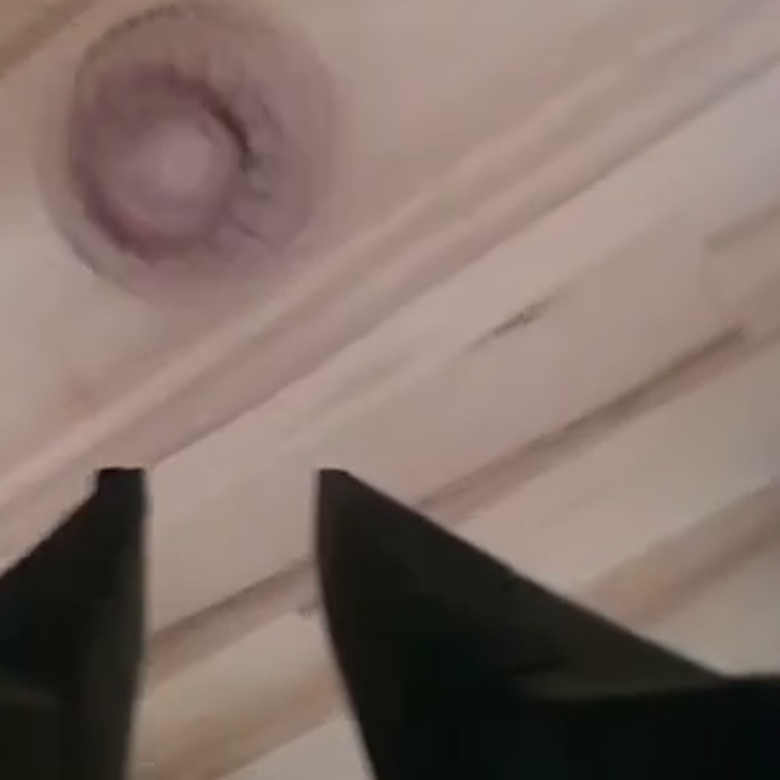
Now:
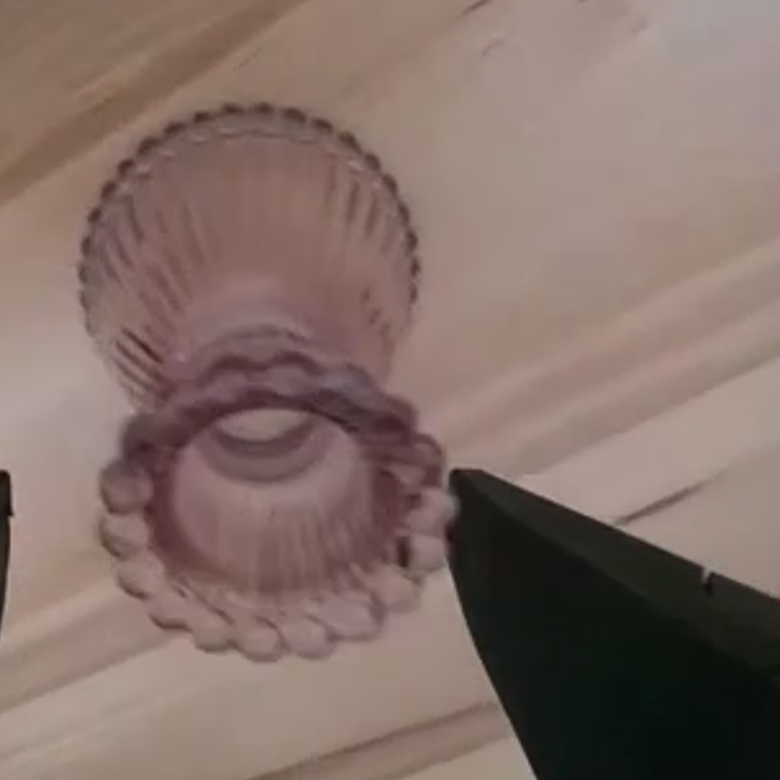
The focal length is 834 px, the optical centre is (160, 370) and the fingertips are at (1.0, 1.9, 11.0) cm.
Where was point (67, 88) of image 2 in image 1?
out of view
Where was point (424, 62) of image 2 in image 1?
out of view
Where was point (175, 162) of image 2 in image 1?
[117, 50]
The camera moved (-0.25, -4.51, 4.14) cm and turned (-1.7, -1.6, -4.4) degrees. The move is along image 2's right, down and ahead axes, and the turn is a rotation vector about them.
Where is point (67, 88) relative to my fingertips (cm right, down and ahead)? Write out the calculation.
In image 1: out of view, so can't triangulate
Depth by eye ≈ 16.2 cm
Right of the camera = (x − centre x) × depth / focal length = (67 − 160) × 16.2 / 834 = -1.8 cm
Down from the camera = (y − centre y) × depth / focal length = (88 − 370) × 16.2 / 834 = -5.5 cm
From the fingertips = (right, down, depth) − fingertips = (-1.8, -5.5, 16.2) − (1.0, 1.9, 11.0) = (-2.8, -7.4, 5.2) cm
Between the fingers? no
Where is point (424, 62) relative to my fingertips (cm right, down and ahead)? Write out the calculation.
In image 1: out of view, so can't triangulate
Depth by eye ≈ 15.6 cm
Right of the camera = (x − centre x) × depth / focal length = (424 − 160) × 15.6 / 834 = 4.9 cm
Down from the camera = (y − centre y) × depth / focal length = (62 − 370) × 15.6 / 834 = -5.8 cm
From the fingertips = (right, down, depth) − fingertips = (4.9, -5.8, 15.6) − (1.0, 1.9, 11.0) = (3.9, -7.7, 4.6) cm
Between the fingers? no
